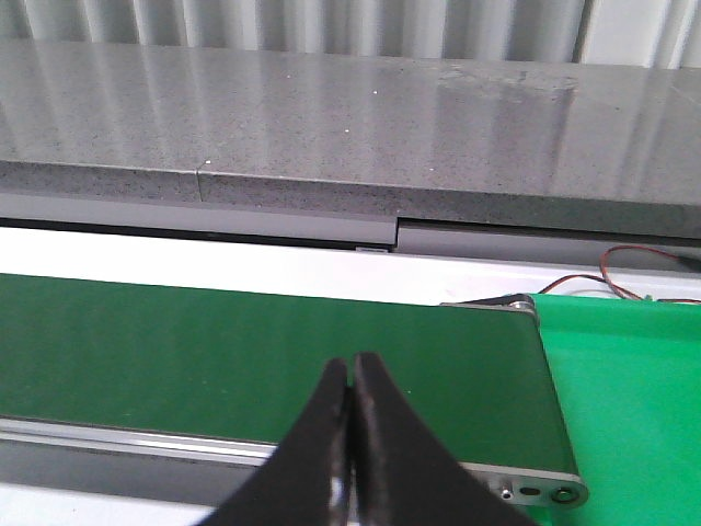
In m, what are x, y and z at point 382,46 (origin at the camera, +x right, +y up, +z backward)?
(0.072, 0.407, -1.084)

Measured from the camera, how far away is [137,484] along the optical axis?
36.7cm

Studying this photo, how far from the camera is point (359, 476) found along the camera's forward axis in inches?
3.64

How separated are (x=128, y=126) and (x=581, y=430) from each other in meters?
0.632

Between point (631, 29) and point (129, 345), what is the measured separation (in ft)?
3.482

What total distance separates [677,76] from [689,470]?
0.860m

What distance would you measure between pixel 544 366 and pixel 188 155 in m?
0.459

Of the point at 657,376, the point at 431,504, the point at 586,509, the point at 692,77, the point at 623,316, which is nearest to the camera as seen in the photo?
the point at 431,504

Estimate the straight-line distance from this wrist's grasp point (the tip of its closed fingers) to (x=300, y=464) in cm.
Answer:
4.4

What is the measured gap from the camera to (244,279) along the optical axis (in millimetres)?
592

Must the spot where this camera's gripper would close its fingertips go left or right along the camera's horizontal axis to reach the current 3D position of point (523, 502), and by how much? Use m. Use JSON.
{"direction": "right", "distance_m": 0.102}

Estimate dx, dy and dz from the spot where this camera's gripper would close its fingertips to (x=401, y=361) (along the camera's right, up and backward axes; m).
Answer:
(0.037, -0.049, -0.276)

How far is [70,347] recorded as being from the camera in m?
0.400

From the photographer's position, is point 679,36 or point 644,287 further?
point 679,36

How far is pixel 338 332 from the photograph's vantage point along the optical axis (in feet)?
1.370

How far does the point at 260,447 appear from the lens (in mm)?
334

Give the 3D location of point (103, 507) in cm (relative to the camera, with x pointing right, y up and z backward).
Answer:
(-16.6, -17.6, -37.1)

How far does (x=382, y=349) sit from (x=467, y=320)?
76 millimetres

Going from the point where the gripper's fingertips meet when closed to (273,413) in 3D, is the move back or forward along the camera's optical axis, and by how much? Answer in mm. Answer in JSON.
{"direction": "forward", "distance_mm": 235}

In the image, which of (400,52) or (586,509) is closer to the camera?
(586,509)

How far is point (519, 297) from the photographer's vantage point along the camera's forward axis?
1.496ft

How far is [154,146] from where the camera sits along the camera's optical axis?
662 millimetres

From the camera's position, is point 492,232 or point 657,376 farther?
point 492,232

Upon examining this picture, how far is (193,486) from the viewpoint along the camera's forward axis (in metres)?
0.360

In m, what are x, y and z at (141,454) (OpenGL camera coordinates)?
(-0.130, -0.129, -0.344)

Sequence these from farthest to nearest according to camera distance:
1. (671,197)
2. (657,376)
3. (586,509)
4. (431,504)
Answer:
1. (671,197)
2. (657,376)
3. (586,509)
4. (431,504)

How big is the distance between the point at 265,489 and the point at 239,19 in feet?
3.721
